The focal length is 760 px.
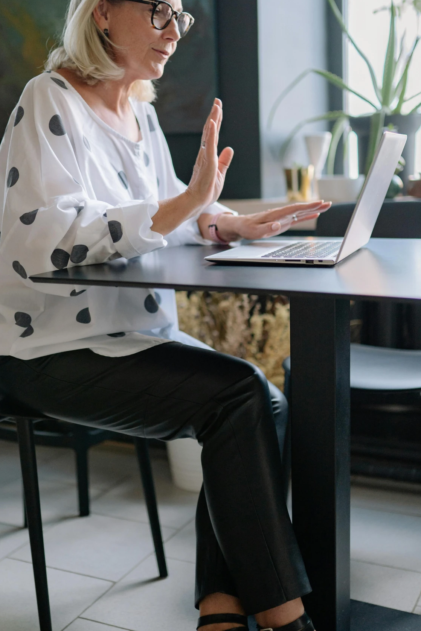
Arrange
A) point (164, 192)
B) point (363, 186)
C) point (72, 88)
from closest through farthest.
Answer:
point (363, 186) → point (72, 88) → point (164, 192)

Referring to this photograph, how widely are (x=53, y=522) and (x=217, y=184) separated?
1.21 metres

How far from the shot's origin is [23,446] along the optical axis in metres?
1.51

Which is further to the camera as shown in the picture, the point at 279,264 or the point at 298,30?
the point at 298,30

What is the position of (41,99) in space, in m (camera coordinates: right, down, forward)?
(-0.32, -0.40, 1.39)

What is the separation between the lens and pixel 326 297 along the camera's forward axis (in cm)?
98

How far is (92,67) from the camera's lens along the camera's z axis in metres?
1.51

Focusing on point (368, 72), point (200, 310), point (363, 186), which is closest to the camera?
point (363, 186)

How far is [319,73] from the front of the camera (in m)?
2.50

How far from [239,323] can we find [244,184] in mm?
527

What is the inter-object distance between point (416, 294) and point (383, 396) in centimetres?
74

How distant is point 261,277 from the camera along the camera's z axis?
115cm

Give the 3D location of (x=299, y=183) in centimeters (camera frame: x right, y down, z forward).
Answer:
(29, -43, 246)

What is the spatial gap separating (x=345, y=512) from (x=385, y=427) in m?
1.11

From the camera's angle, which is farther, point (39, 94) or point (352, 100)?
point (352, 100)

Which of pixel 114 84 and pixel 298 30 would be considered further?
pixel 298 30

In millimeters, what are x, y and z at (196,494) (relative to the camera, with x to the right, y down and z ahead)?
(-41, 531, 2286)

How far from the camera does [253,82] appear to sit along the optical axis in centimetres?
242

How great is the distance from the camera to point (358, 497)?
230 centimetres

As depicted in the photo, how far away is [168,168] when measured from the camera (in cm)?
182

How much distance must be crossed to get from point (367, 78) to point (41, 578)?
2.11 m

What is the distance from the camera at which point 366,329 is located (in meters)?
2.37

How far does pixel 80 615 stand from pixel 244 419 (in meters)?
0.73
